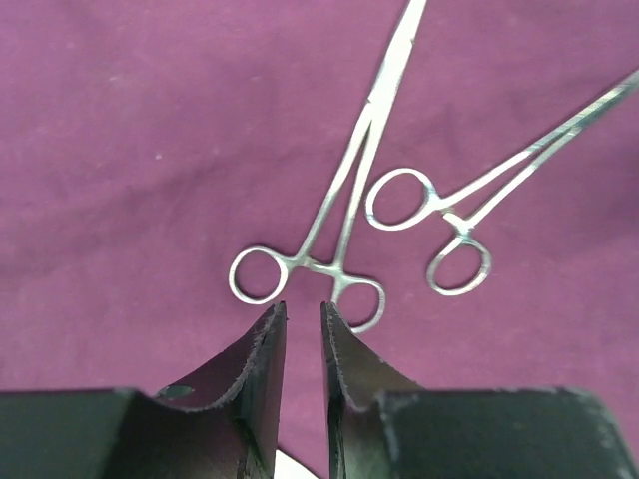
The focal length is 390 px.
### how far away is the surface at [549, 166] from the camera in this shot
15.3 centimetres

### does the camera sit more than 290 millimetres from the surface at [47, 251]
No

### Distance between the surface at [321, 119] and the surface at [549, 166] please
9.2 centimetres

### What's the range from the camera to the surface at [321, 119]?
14.5 centimetres

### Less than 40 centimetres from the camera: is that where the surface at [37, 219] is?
Yes

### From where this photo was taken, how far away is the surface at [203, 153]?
14.9 centimetres

